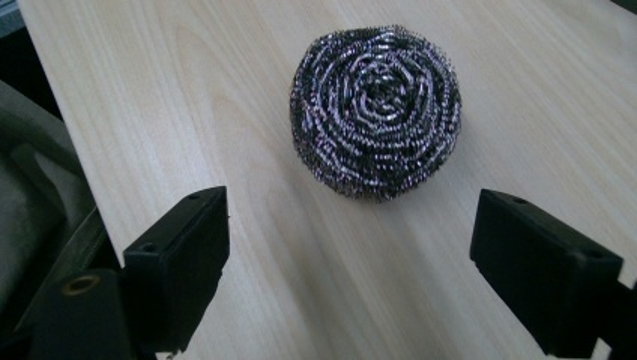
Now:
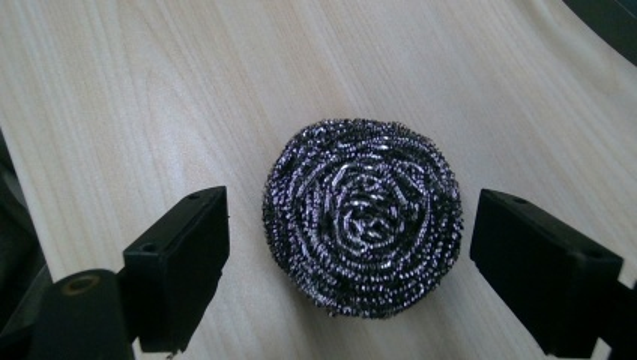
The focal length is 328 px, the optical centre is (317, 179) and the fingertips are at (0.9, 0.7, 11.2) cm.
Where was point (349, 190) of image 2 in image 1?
[363, 75]
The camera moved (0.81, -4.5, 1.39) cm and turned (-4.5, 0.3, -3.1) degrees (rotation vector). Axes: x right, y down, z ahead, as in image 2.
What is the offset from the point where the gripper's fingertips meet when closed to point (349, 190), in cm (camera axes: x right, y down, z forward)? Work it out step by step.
Match in image 1: (363, 75)
Lens distortion: small
With the camera's turn undone = (363, 75) rotated by (4.5, -0.3, 3.1) degrees = (369, 49)
Disparity in y = 49 − 190 = -141 px
Pixels from centre = 49 − 179 = -130 px
Depth = (focal length × move down − pixels from centre × move ahead) / disparity = (328 × (-4.5) − (-130) × 1.39) / (-141) = (-1476 − (-180.7)) / (-141) = -1295.3 / (-141) = 9.2 cm
Right of the camera = (x − centre x) × depth / focal length = (349 − 317) × 9.2 / 328 = 0.9 cm
Down from the camera = (y − centre y) × depth / focal length = (190 − 179) × 9.2 / 328 = 0.3 cm
From the fingertips = (right, down, depth) − fingertips = (0.9, 0.3, 9.2) − (0.9, 0.7, 11.2) = (0.0, -0.4, -2.0) cm
Would closing now pinch that exact spot? yes
